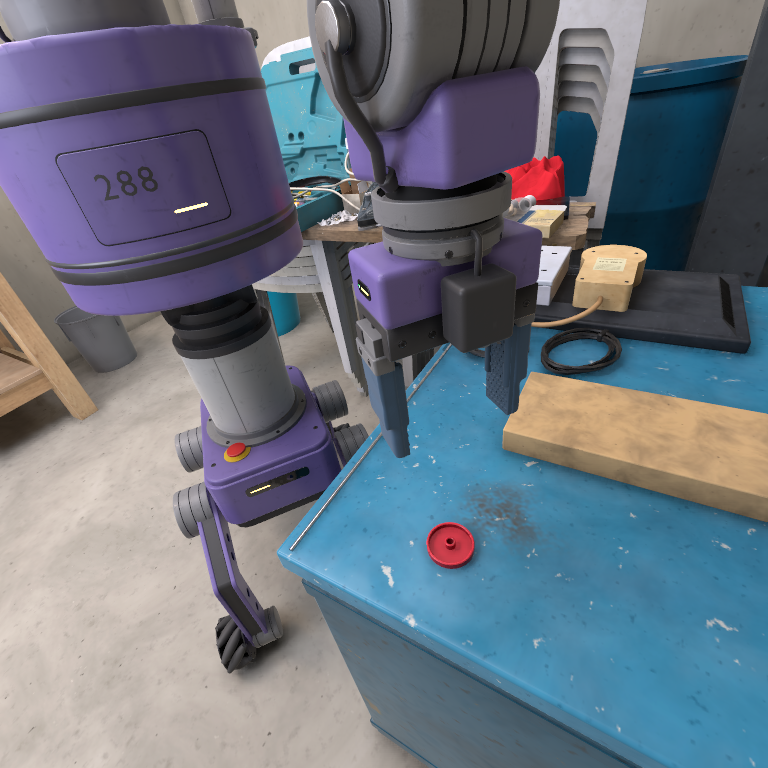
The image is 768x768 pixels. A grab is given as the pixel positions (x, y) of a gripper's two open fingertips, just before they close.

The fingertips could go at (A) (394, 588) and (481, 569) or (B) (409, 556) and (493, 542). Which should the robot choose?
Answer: B

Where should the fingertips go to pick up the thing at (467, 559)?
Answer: [[414, 547], [487, 545]]

